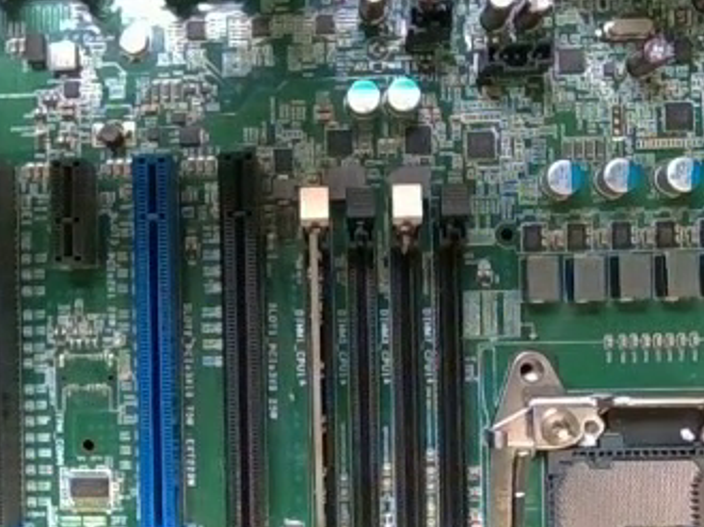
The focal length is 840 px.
**Question:** i need the depth for the surface at (406, 408)
Tell me briefly.
**Answer:** Approximately 20.1 cm.

**Question:** What distance separates the surface at (536, 376) from the camera? Tell me briefly.
**Answer:** I'd say 20.3 cm.

**Question:** The surface at (594, 182) is how far from the surface at (406, 408)? Tell me briefly.
**Answer:** Best guess: 6.9 cm.

**Question:** Need depth of the surface at (99, 414) from the camera. Tell me briefly.
**Answer:** About 20.1 cm.

**Question:** Could you estimate how far the surface at (459, 464) is from the camera? Tell me briefly.
**Answer:** Approximately 20.1 cm.

**Question:** Tell me the distance from the viewpoint to the surface at (148, 310). Tell me briefly.
**Answer:** Close to 19.5 cm.

**Question:** Depth estimate for the surface at (259, 197), please. Tell me briefly.
**Answer:** The depth is 20.0 cm.

**Question:** Guess how far the surface at (594, 182) is from the lens. Tell me briefly.
**Answer:** Roughly 20.5 cm.

